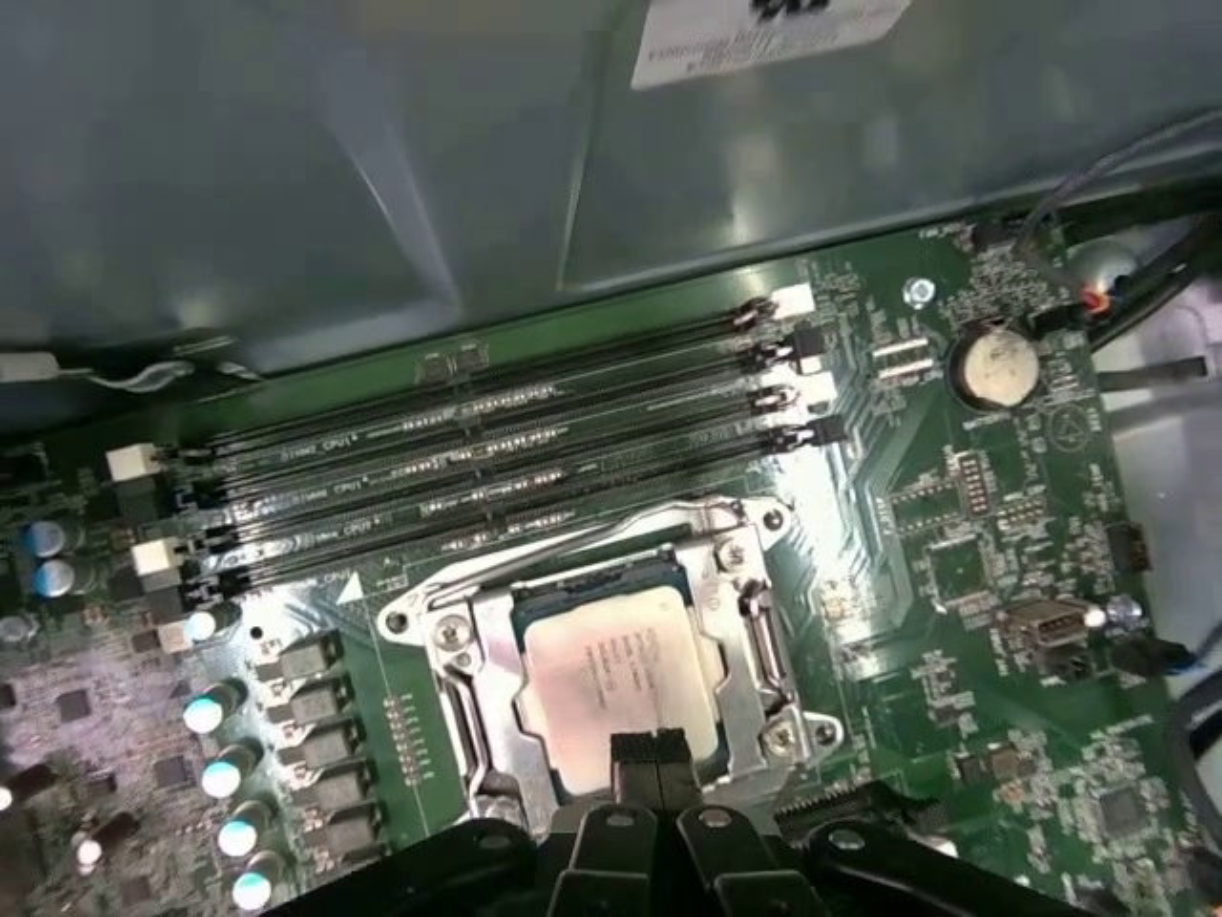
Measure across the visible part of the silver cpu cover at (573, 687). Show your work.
Physical span ≈ 8.1 cm
Opposite edges: (448, 718), (780, 636)
Apparent span = sqrt((780 - 448)^2 + (718 - 636)^2) = 342 px
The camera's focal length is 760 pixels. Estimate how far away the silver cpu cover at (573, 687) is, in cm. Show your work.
Distance = focal length * physical span / apparent span = 760 * 8.1 / 342 = 18.0 cm
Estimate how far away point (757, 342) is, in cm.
18.3
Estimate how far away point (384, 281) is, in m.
0.138
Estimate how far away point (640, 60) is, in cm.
7.8
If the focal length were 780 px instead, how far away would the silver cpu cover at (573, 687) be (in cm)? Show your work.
Distance = focal length * physical span / apparent span = 780 * 8.1 / 342 = 18.5 cm
